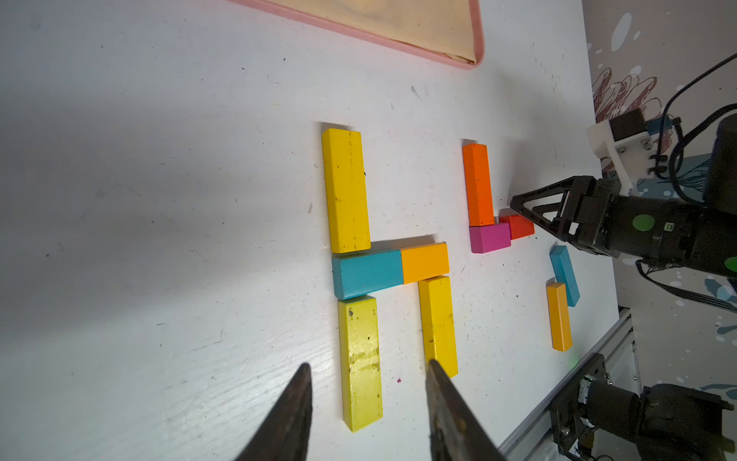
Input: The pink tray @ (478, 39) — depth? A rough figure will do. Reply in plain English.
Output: The camera's distance to the pink tray @ (478, 39) comes out to 312mm.
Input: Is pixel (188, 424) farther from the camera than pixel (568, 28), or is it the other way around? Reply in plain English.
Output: Of pixel (188, 424) and pixel (568, 28), the one farther from the camera is pixel (568, 28).
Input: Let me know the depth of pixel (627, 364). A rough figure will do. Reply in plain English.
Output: The estimated depth of pixel (627, 364) from the camera is 568mm.
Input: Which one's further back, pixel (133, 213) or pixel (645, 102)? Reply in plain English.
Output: Of pixel (133, 213) and pixel (645, 102), the one with the larger depth is pixel (645, 102).
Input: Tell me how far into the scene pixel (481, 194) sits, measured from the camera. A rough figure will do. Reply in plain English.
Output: Pixel (481, 194) appears at a camera distance of 297mm.
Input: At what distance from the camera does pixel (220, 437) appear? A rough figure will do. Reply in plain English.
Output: The camera depth at pixel (220, 437) is 159mm.
